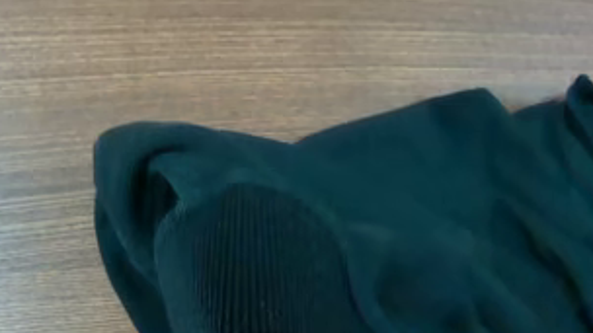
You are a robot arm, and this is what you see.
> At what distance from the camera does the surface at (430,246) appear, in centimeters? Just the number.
36.8
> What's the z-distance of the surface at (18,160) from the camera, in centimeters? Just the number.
32.6
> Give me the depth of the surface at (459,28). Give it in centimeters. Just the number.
44.2
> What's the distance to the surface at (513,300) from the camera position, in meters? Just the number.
0.379
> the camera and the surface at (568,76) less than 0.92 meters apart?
Yes
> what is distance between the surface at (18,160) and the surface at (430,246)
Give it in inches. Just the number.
9.2
